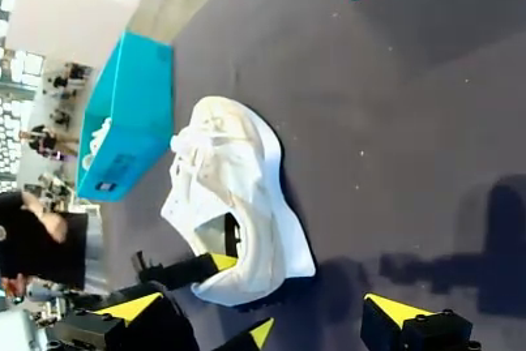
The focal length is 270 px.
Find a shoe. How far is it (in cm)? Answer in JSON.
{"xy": [225, 171], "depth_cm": 27.0}
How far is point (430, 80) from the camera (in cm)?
21.2
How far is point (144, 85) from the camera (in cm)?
50.8
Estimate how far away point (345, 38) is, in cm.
27.8
